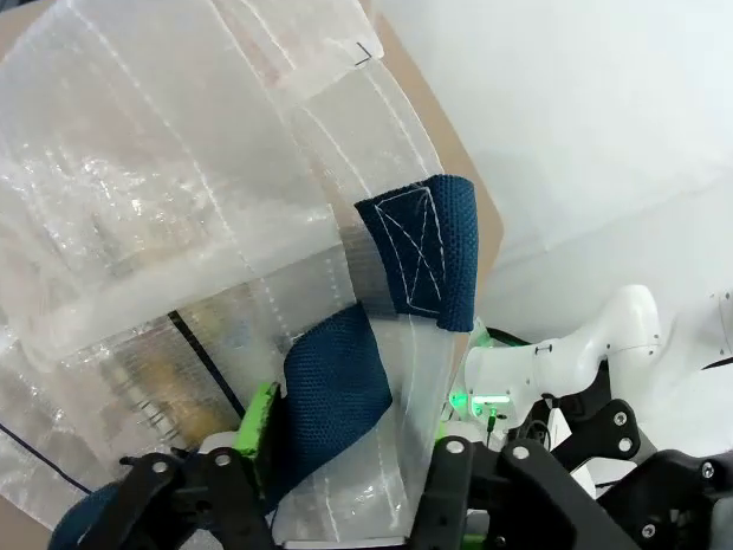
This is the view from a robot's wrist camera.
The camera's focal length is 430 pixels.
<question>Which has the lower depth value, point (644,112) or point (498,243)?
1: point (644,112) 2: point (498,243)</question>
<answer>2</answer>
<question>How far is point (666,161) from where the picture was taken?
1: 206 in 2: 42 in 3: 121 in 4: 71 in</question>
<answer>2</answer>
<question>From this vantage point, how far off is point (637,144)?
1: 20 in 2: 29 in 3: 42 in</question>
<answer>3</answer>
<question>What distance separates point (552,127) from the camera?
1: 25 in 2: 81 in 3: 45 in 4: 14 in</question>
<answer>3</answer>
<question>Is point (653,219) nearer than 80 in to the camera or not?
1: No 2: Yes</question>
<answer>2</answer>
<question>Depth of point (668,60) from the viewer?
1: 97 in 2: 34 in 3: 57 in</question>
<answer>2</answer>
<question>What's the 3D distance point (653,219) to point (668,60)?
1: 22 in 2: 14 in</question>
<answer>1</answer>
